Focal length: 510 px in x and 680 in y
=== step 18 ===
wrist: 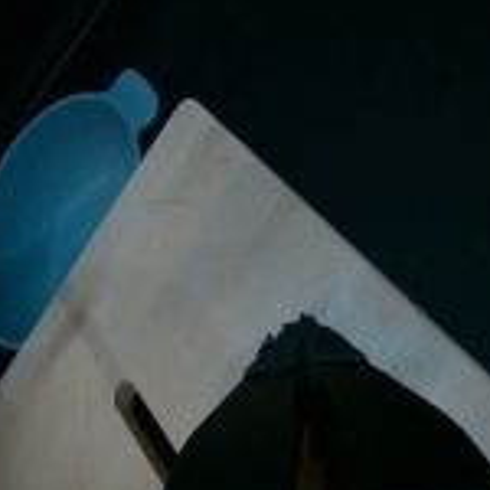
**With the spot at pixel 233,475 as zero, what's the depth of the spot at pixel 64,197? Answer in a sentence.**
That's about 28.3 cm.

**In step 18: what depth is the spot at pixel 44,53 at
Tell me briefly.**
Roughly 45.6 cm from the viewpoint.

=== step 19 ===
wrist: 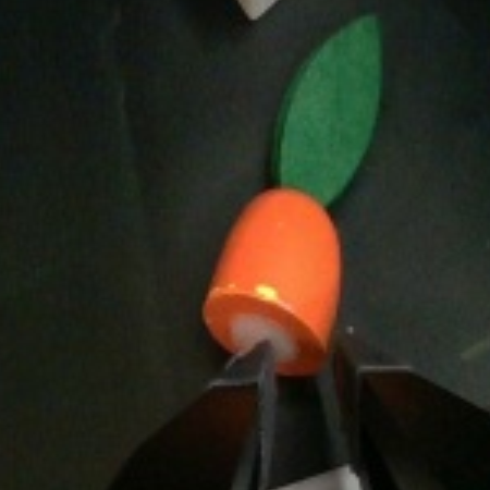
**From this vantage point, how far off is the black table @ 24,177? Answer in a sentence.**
It's about 19.6 cm away.

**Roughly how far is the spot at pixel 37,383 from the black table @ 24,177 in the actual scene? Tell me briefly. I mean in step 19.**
Somewhere around 5.8 cm.

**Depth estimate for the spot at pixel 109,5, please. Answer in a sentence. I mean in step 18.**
The depth is 44.5 cm.

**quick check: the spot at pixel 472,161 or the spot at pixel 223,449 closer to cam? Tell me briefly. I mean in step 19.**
the spot at pixel 223,449

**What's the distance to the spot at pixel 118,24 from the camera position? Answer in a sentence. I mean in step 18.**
The spot at pixel 118,24 sits about 43.2 cm away.

